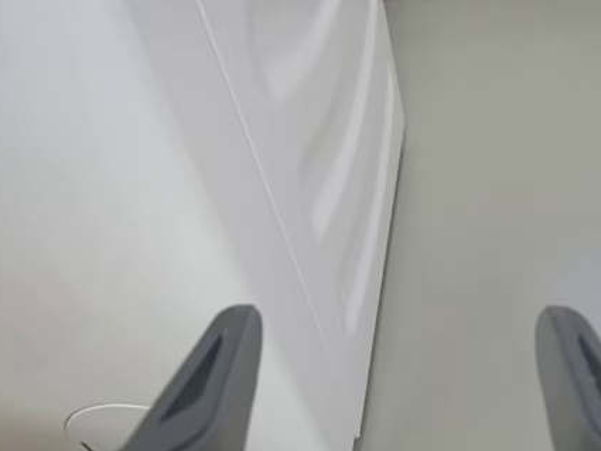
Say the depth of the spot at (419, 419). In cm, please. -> 45.3 centimetres
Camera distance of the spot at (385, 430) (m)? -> 0.453 metres
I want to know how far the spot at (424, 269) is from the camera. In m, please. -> 0.542 metres
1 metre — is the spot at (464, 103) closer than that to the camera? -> yes
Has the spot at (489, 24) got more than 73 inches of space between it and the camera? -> no
